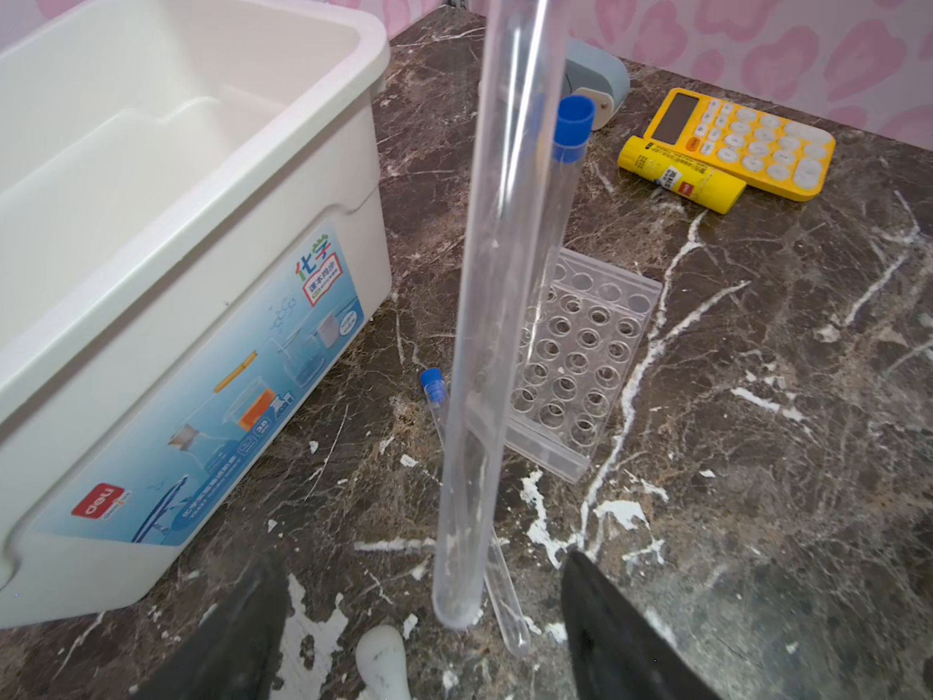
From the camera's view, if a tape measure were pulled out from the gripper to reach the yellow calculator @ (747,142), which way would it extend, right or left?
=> right
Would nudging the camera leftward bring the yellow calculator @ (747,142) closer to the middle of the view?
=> no
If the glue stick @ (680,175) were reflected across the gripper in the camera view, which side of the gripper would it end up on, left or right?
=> left
